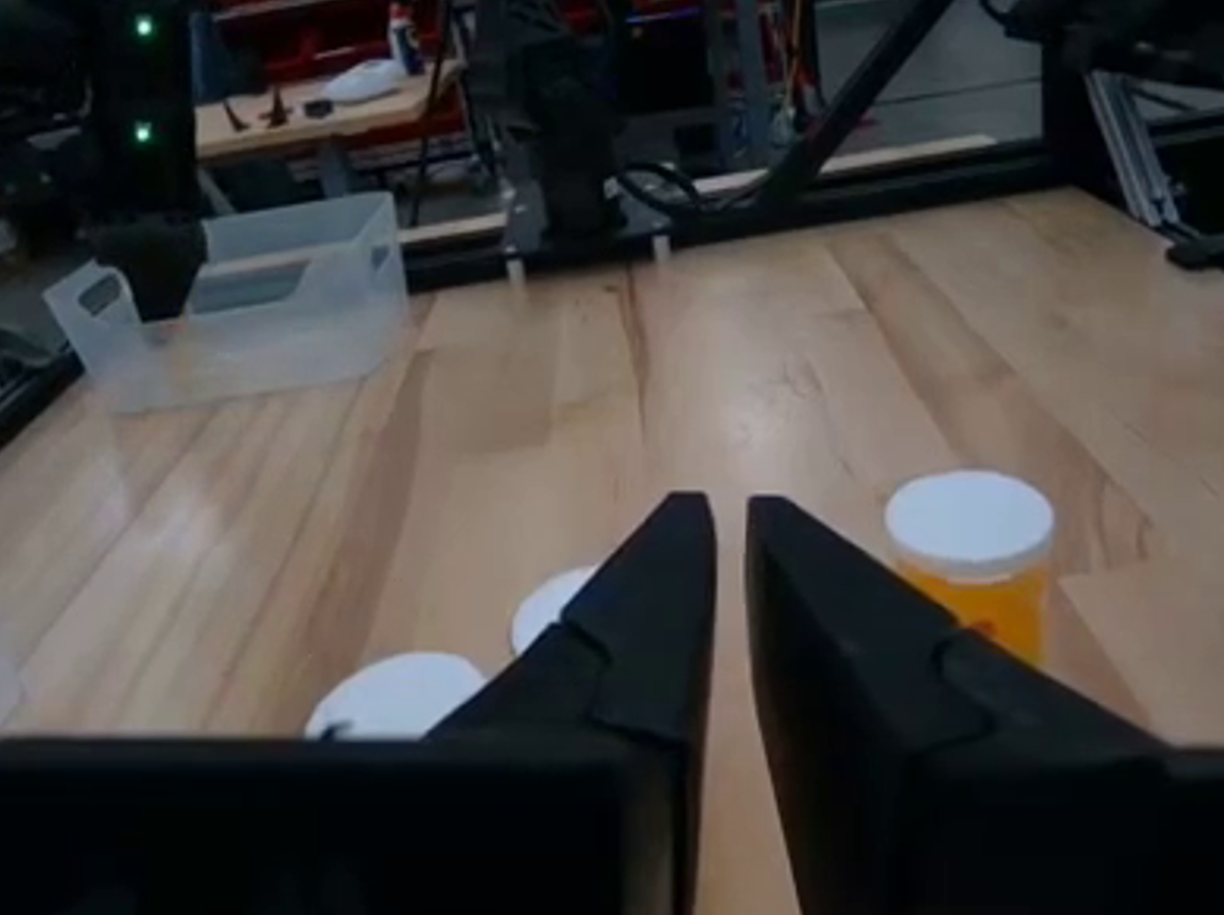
(1) is the white cap at (970,520) thinner than 60mm across
Solution: yes
